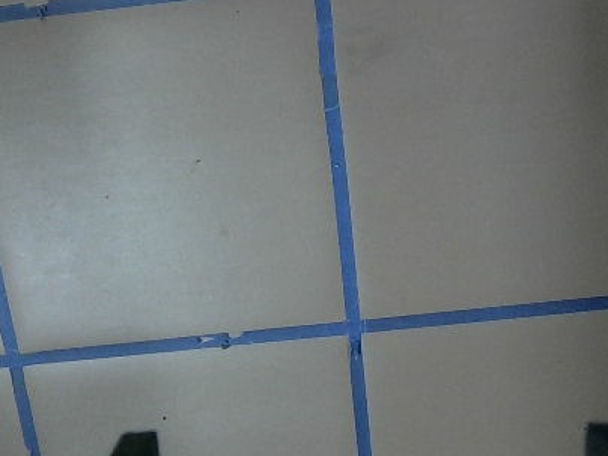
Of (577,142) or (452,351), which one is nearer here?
(577,142)

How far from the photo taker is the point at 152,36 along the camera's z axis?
450 millimetres

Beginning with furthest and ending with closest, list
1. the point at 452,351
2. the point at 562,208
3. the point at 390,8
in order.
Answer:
1. the point at 452,351
2. the point at 562,208
3. the point at 390,8

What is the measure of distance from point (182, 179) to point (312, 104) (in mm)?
101

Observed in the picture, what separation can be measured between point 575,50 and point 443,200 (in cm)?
12.9

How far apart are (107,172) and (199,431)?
0.202 metres

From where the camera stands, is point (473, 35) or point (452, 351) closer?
point (473, 35)

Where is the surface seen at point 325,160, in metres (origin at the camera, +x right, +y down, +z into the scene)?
(0.015, -0.045, 0.468)

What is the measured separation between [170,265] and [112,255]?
4.1cm

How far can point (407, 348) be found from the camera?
0.502 meters

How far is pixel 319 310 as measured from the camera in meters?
0.496

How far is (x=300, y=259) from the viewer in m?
0.487

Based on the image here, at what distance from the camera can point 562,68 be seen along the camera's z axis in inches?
17.57

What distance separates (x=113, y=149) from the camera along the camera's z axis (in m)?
0.470

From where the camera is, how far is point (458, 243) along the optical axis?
1.575ft

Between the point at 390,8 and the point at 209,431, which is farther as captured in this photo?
the point at 209,431

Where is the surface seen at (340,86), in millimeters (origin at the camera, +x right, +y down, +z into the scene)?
(24, -93, 454)

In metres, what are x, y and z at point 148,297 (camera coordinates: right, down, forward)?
(-0.109, 0.048, 0.498)

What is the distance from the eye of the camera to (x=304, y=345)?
504mm

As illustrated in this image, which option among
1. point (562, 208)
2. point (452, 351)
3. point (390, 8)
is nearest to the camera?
point (390, 8)

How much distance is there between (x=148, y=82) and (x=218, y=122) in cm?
5.3

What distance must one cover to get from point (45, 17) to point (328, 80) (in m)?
0.187

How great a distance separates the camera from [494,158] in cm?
46.4
